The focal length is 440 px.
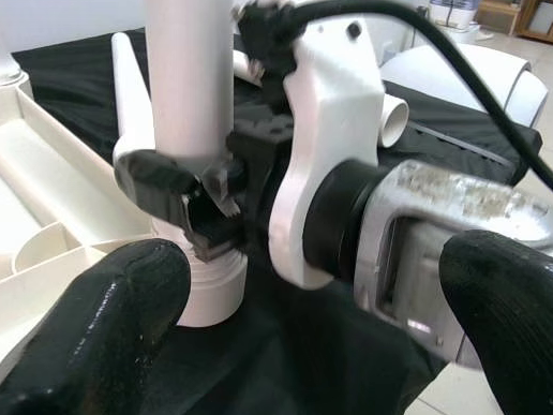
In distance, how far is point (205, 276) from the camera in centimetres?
20.4

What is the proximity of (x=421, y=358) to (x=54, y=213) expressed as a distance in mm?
213

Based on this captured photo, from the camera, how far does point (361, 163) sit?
6.31 inches

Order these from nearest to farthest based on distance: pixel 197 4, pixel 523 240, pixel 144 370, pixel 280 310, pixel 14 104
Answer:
1. pixel 144 370
2. pixel 523 240
3. pixel 197 4
4. pixel 280 310
5. pixel 14 104

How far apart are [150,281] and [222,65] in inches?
4.85

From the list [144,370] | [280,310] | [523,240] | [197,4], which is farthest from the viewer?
[280,310]

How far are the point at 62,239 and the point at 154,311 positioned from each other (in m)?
0.180

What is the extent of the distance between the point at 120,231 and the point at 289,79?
15.5 cm

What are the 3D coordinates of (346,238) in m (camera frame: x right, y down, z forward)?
(0.024, 0.011, 0.149)

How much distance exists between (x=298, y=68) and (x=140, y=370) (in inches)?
4.24

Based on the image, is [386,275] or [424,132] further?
[424,132]

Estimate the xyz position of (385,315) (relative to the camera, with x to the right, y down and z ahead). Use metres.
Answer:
(0.038, 0.038, 0.152)

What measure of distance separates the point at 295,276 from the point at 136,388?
0.099 metres

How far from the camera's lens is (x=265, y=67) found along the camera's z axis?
15.1 centimetres

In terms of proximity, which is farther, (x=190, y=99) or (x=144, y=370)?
(x=190, y=99)

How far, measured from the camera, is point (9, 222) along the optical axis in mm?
242

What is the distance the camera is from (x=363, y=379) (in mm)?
207

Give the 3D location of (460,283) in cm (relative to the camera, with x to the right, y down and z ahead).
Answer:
(3.9, 1.6, 9.1)

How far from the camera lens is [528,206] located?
0.439ft

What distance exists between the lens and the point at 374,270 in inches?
5.71

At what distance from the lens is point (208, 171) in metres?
0.174

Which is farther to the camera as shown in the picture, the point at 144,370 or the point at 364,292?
the point at 364,292

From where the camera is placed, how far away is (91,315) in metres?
0.064
